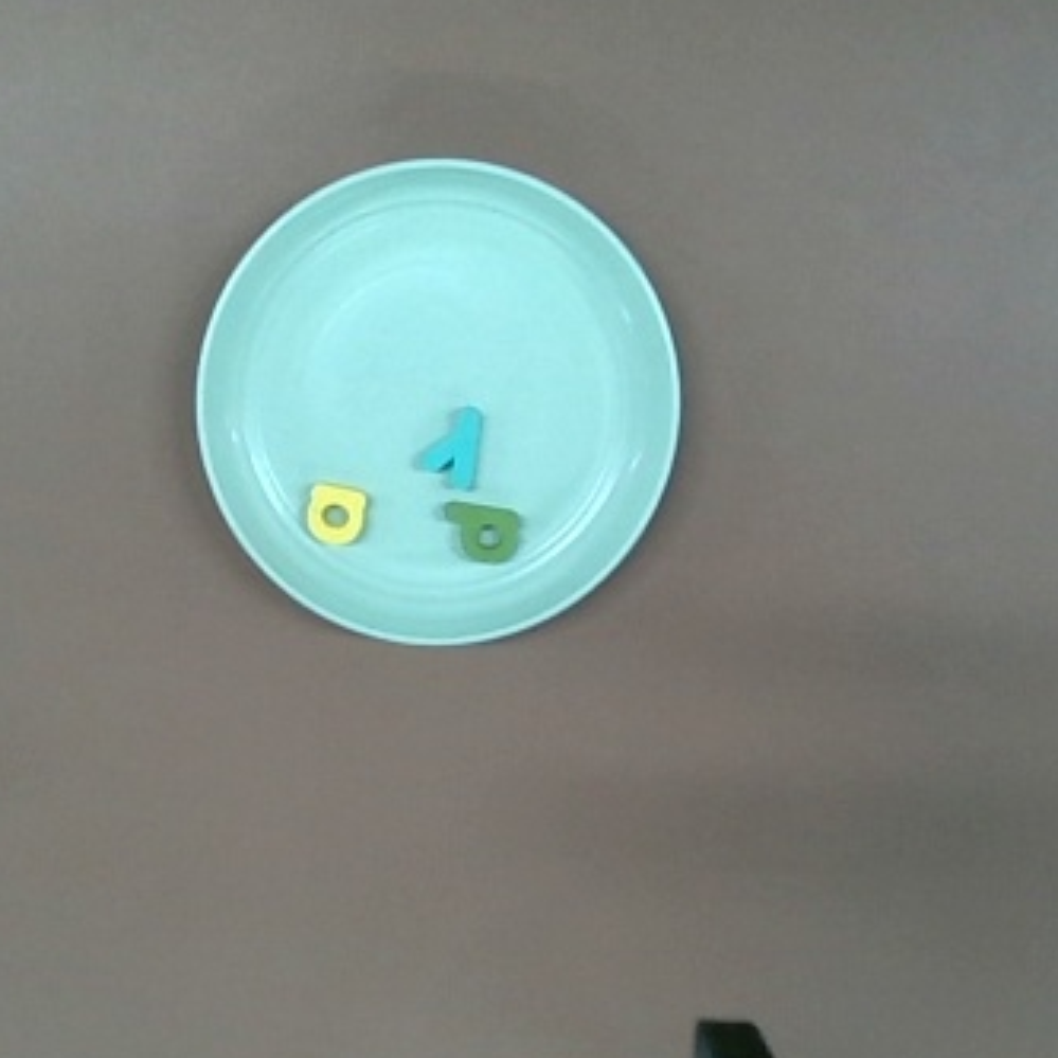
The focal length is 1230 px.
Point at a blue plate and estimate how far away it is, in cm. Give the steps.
Position in the image: (433, 341)
Endpoints: (438, 160), (438, 643)
Apparent size = 643 − 160 = 483 px
Actual size ≈ 20.0 cm
Distance = focal length × actual size / apparent size = 1230 × 20.0 / 483 = 50.9 cm
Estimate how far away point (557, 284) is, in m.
0.51
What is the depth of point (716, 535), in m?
0.54
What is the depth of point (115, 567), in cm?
55.0
